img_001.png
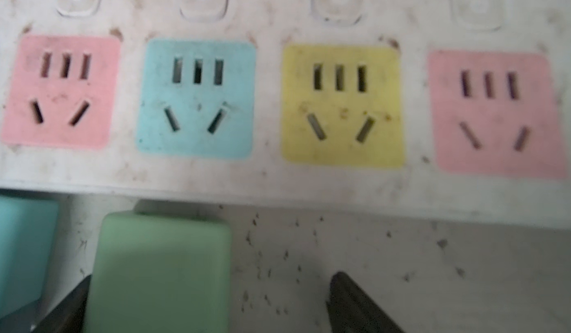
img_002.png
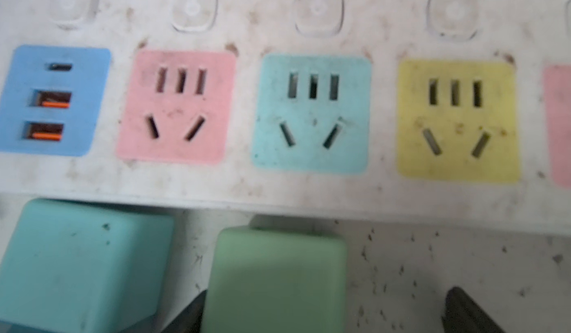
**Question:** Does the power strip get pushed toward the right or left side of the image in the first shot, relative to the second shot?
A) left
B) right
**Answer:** A

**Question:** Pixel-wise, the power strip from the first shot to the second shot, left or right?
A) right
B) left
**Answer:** A

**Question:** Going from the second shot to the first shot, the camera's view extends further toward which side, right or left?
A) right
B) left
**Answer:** A

